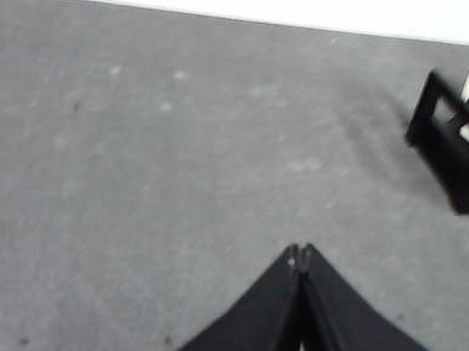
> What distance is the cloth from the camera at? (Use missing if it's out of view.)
missing
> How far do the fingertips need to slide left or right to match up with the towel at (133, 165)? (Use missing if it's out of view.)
missing
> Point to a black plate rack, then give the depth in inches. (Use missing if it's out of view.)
(465, 144), 18.9 inches
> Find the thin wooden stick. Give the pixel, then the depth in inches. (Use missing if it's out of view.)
missing
